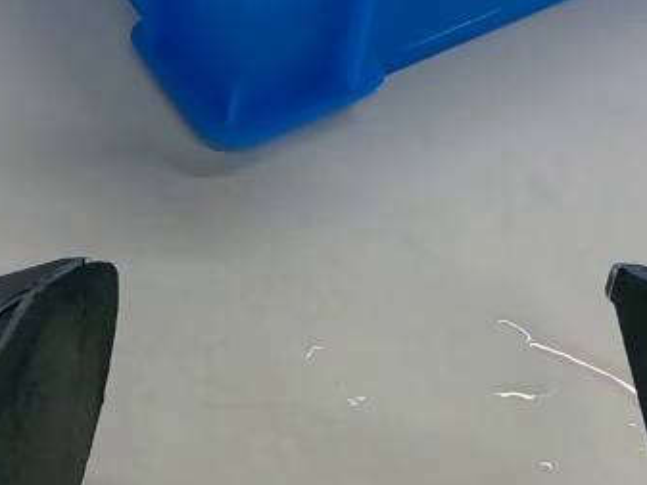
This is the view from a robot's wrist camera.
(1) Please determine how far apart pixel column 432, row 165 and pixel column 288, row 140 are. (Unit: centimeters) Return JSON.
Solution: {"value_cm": 3.4}
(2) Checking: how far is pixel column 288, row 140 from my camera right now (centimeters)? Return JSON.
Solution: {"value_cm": 17.6}
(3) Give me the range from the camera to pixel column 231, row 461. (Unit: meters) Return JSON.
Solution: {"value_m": 0.127}
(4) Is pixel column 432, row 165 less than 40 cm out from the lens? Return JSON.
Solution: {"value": true}
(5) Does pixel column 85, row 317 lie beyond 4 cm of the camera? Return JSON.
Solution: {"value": true}
